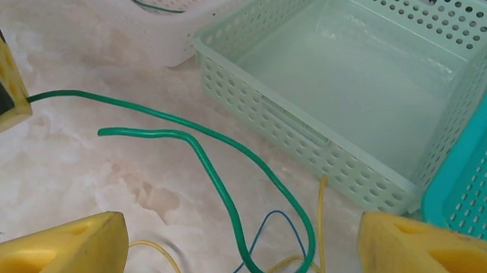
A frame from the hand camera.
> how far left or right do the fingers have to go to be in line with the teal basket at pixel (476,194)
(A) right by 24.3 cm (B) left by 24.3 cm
(A) right by 24.3 cm
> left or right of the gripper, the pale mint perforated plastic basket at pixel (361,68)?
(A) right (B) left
(A) right
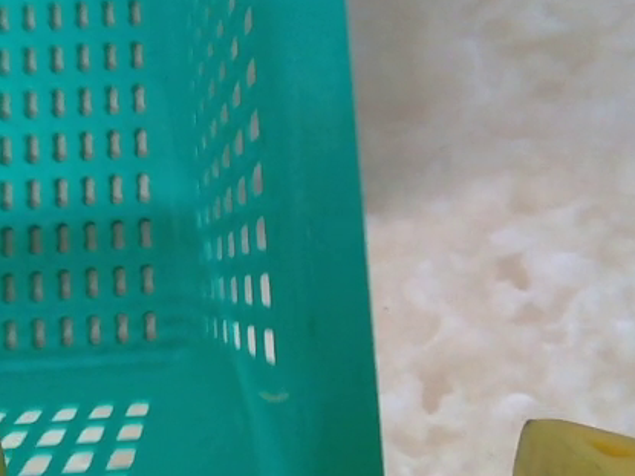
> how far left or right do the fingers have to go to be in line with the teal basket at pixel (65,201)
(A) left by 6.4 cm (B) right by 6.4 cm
(A) left by 6.4 cm
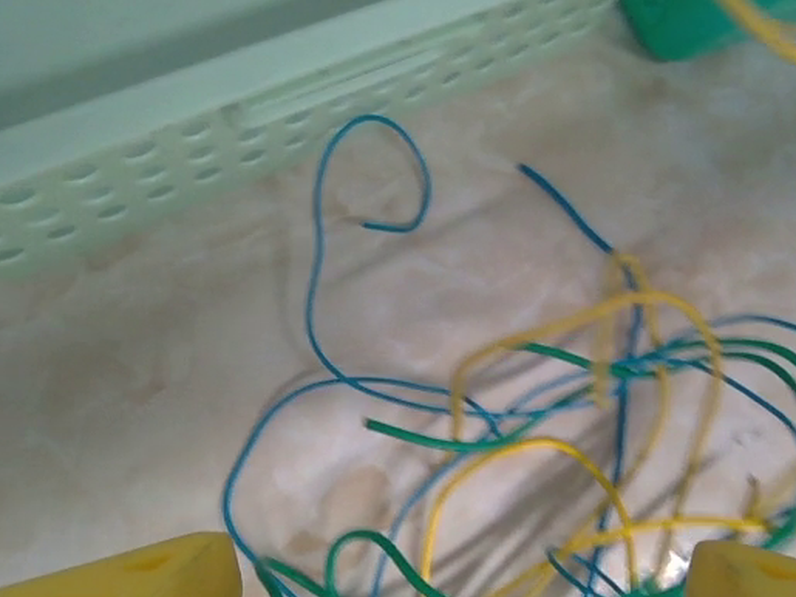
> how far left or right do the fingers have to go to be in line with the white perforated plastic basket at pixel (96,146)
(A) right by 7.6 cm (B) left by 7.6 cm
(B) left by 7.6 cm
